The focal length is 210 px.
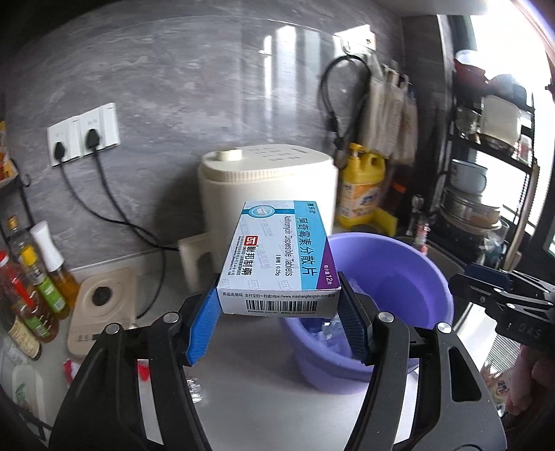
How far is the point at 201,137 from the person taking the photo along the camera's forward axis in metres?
0.389

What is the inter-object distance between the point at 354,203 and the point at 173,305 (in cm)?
50.9

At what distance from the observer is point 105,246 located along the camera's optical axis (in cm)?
37.5

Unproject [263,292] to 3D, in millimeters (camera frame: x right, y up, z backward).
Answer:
(-7, -34, -101)

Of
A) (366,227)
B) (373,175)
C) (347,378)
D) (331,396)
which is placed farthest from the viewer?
(366,227)

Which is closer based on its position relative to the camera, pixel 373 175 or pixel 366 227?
pixel 373 175

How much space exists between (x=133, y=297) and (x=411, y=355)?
0.451 metres

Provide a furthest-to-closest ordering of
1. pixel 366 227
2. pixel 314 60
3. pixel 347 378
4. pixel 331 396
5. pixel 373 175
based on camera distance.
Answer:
pixel 366 227
pixel 373 175
pixel 314 60
pixel 331 396
pixel 347 378

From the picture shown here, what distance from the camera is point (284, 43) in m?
0.357

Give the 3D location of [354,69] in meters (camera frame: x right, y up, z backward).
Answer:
(0.216, 0.427, -0.450)

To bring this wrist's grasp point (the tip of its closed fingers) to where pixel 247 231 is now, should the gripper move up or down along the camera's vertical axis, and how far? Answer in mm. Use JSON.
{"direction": "up", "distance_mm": 29}

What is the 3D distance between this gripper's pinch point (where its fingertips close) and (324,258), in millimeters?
33

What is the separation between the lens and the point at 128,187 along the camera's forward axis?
1.175 feet

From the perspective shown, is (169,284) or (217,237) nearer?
(217,237)

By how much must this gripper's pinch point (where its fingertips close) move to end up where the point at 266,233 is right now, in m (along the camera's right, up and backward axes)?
(-0.007, 0.028, -0.010)

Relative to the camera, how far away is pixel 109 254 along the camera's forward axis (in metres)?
0.387

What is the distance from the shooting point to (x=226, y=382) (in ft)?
0.785

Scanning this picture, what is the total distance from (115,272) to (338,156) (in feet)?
2.109

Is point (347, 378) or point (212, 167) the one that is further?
point (212, 167)

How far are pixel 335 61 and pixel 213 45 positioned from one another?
0.309 metres

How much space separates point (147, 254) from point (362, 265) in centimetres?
44.7

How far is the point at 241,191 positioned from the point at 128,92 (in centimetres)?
32.4

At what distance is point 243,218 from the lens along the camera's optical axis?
0.159 metres

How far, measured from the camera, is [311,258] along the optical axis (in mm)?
120

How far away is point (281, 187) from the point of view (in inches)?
9.94

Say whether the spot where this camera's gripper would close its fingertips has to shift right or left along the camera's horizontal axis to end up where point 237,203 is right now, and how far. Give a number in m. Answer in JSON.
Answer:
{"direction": "left", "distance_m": 0.046}

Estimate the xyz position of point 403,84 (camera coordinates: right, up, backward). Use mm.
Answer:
(372, 407, -446)
